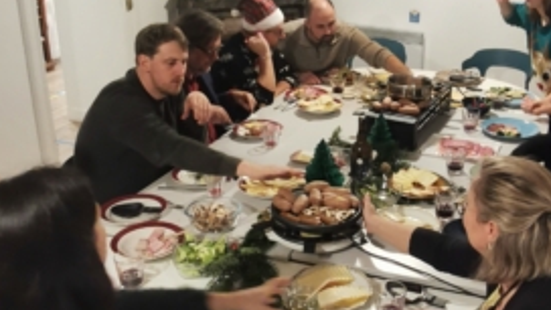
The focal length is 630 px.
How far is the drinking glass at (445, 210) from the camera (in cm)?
209.0
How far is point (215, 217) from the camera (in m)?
2.001
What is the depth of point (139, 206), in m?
2.090
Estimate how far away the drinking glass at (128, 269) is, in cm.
173.8
